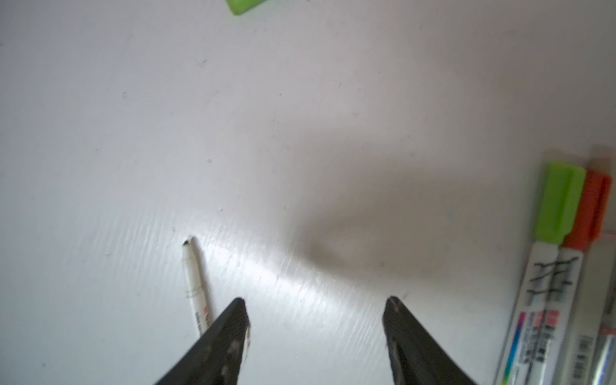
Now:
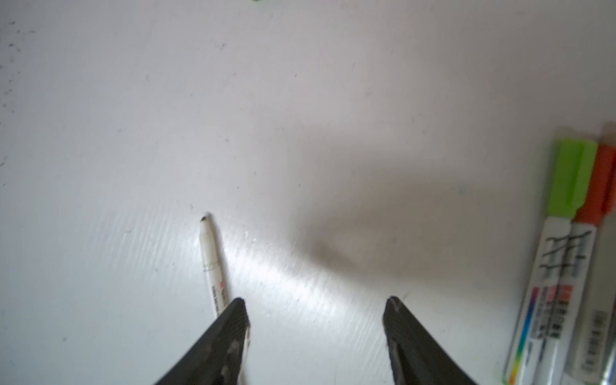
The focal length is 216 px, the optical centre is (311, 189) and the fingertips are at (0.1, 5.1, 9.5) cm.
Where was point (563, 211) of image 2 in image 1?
[551, 237]
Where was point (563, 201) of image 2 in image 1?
[551, 228]
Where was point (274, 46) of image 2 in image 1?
[260, 58]
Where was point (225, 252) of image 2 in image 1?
[211, 269]
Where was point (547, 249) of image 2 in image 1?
[534, 274]
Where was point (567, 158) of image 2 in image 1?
[556, 183]
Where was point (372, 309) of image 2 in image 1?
[369, 310]
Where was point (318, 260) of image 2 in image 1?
[312, 261]
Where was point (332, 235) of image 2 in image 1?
[326, 235]
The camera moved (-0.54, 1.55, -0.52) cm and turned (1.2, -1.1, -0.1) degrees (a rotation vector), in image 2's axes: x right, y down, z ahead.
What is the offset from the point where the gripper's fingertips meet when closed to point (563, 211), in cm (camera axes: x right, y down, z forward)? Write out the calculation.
In image 1: (551, 237)
Lens distortion: small
Without the rotation = (551, 237) rotated by (-1.2, 1.1, 0.1) degrees = (562, 243)
Parallax in y = 243 - 211 = 32 px
Pixels from centre = 243 - 189 = 54 px
Depth = (focal length × move down - pixels from centre × move ahead) / parallax = (216 × 1.55 - 54 × (-0.52)) / 32 = (334.8 - (-28.08)) / 32 = 362.88 / 32 = 11.3 cm
Right of the camera = (x - centre x) × depth / focal length = (563 - 311) × 11.3 / 216 = 13.2 cm
Down from the camera = (y - centre y) × depth / focal length = (211 - 189) × 11.3 / 216 = 1.2 cm
Offset = (right, down, depth) - fingertips = (13.2, 1.2, 11.3) - (0.1, 5.1, 9.5) = (13.1, -3.9, 1.8) cm
Between the fingers? no
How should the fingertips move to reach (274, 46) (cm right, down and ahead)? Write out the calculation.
In image 1: (260, 58)
Lens distortion: small
Without the rotation = (260, 58) rotated by (-1.2, 1.1, 0.1) degrees = (265, 65)
Parallax in y = 65 - 46 = 19 px
Pixels from centre = 65 - 189 = -124 px
Depth = (focal length × move down - pixels from centre × move ahead) / parallax = (216 × 1.55 - (-124) × (-0.52)) / 19 = (334.8 - 64.48) / 19 = 270.32 / 19 = 14.2 cm
Right of the camera ≈ -2.4 cm
Down from the camera ≈ -8.8 cm
Offset = (right, down, depth) - fingertips = (-2.4, -8.8, 14.2) - (0.1, 5.1, 9.5) = (-2.5, -13.9, 4.7) cm
Between the fingers? no
